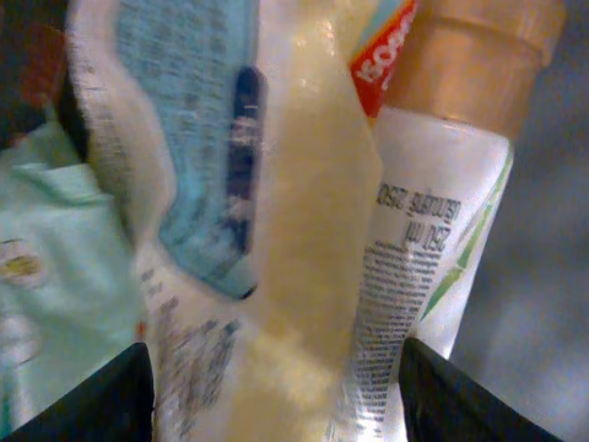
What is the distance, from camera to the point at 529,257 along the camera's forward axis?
0.116m

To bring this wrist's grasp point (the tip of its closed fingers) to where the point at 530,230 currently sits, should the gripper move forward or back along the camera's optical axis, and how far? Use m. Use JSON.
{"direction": "forward", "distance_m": 0.020}

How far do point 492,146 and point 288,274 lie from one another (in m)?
0.046

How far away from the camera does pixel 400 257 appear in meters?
0.080

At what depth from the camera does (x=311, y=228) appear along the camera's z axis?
3.04 inches

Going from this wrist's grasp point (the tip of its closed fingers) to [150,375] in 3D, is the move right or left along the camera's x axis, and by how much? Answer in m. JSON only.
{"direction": "left", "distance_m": 0.029}

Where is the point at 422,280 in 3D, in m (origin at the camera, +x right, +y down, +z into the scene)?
(0.026, 0.012, 0.081)

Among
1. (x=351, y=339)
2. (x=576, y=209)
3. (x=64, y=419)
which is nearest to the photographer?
(x=64, y=419)

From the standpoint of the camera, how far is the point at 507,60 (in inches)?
2.97

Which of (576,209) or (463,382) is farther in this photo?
(576,209)

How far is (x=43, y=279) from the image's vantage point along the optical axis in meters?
0.100

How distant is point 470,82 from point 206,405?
82 millimetres

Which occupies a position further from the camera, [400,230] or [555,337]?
[555,337]

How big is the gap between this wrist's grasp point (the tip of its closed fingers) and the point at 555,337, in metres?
0.082

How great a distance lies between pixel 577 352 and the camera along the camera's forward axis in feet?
0.374

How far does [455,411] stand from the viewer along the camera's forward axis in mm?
66

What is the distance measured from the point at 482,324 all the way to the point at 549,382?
0.024m

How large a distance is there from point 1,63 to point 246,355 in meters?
0.122

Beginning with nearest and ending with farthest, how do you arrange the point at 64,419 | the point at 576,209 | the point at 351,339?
the point at 64,419 < the point at 351,339 < the point at 576,209

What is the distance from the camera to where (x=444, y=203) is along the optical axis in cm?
7.8

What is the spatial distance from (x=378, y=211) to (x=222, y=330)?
0.127ft

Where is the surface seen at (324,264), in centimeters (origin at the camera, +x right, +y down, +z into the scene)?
(0.6, 0.9, 8.0)

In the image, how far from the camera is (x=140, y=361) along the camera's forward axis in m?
0.086

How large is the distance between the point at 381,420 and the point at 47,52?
155 millimetres

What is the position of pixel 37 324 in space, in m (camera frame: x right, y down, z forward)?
(-0.066, 0.027, 0.099)

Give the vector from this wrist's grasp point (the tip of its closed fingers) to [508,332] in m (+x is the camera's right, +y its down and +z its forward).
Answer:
(0.068, -0.001, 0.024)

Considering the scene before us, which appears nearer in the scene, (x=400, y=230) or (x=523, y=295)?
(x=400, y=230)
